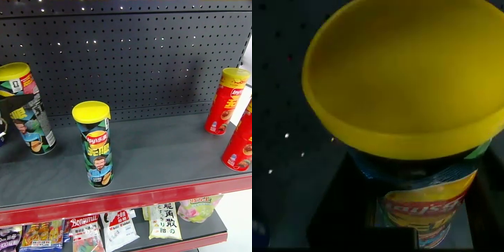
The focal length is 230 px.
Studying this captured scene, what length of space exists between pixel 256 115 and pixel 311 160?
0.114 meters

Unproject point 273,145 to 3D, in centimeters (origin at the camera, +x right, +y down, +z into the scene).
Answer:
(-14.6, 2.7, 33.9)

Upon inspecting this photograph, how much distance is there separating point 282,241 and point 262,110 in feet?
0.580

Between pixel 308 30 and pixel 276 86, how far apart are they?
0.258 feet

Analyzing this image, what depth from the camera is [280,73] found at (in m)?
0.281

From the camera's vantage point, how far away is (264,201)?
0.362 m

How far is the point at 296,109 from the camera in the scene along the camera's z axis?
32.0 centimetres

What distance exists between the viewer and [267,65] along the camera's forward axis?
269 mm

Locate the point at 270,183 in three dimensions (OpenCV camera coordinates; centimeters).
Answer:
(-16.3, 8.9, 36.7)

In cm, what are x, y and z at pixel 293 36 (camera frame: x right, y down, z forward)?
(-9.1, -9.7, 26.0)

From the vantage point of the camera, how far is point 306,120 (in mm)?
340

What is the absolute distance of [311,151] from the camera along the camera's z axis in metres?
0.375

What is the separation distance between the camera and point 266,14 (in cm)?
23.7

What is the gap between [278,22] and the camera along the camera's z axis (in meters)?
0.245

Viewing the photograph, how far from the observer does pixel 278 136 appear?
1.094 ft

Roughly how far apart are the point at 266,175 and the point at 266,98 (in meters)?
0.131

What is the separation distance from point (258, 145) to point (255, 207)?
103 mm

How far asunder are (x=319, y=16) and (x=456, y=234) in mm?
306
